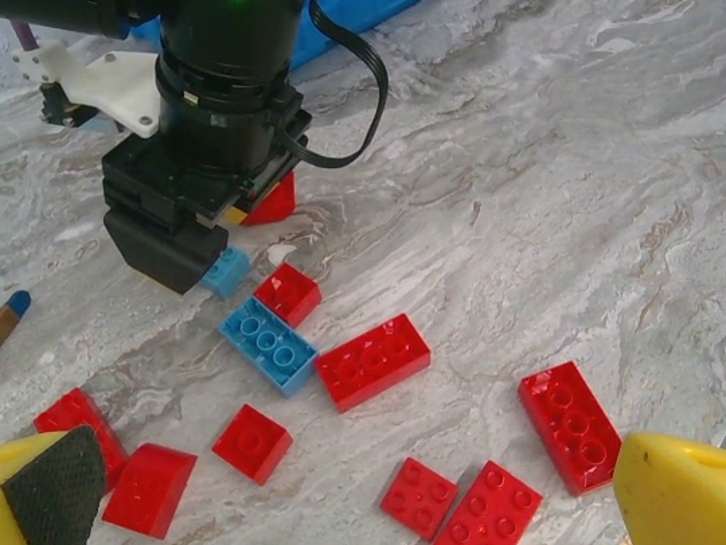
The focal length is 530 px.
is the camera less than 9.4 inches away from the longer light blue brick at (269, 342)
Write 1 for yes and 0 for no.
Answer:
0
Does the spot at pixel (471, 295) fall at a range of less than 6 inches from the camera? Write 1 for yes and 0 for no.
Answer:
0
Tell me how far it is between the longer light blue brick at (269, 342) and the spot at pixel (412, 136). (in inches)
Answer:
8.6 inches
For the spot at pixel (412, 136) and the spot at pixel (164, 230), how much farther from the camera is the first? (in inches)
Answer:
7.2 inches
Estimate how far the spot at pixel (90, 298) lies from the spot at pixel (504, 230) in the physical scene. (in inches)
Answer:
12.2 inches
Report the depth value at the spot at pixel (504, 230). (in inches)
Answer:
15.1 inches
Measure the spot at pixel (164, 230) to the spot at pixel (471, 295), straight line. (in inches)
Answer:
7.9 inches
